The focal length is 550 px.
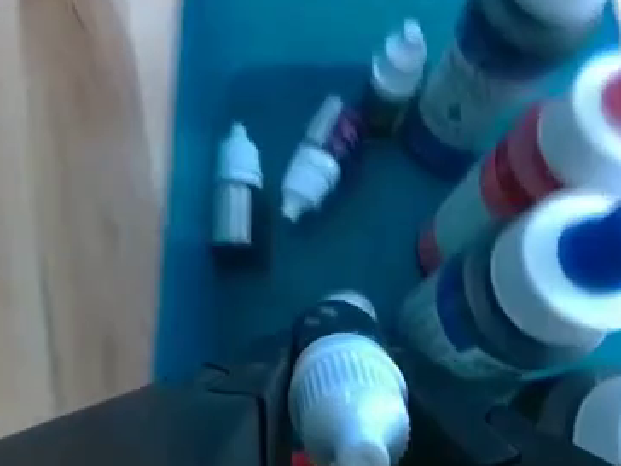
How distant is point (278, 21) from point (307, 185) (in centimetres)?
8.2

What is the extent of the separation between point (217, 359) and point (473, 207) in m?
0.10

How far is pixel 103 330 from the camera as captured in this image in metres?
0.18

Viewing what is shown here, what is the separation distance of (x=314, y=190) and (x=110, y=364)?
0.09 meters

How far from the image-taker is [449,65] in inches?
6.78

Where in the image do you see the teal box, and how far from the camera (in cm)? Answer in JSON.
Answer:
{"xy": [241, 55], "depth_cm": 22.6}

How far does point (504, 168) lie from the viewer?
136 mm

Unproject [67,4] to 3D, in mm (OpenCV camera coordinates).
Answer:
(-100, -94, 228)

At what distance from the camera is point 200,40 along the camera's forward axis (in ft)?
0.74

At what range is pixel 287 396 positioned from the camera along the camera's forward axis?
86 millimetres

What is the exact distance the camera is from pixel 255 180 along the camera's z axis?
0.629 feet

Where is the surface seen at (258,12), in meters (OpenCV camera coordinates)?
(-0.022, -0.091, 0.234)

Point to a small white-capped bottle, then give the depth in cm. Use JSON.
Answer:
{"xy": [347, 391], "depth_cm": 7.7}

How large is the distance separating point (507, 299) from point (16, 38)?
212 millimetres

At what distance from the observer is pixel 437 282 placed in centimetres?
13.8

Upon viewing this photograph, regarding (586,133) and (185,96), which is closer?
(586,133)

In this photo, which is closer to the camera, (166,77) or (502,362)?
(502,362)

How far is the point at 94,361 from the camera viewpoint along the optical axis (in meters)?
0.18

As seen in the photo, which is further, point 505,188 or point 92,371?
point 92,371
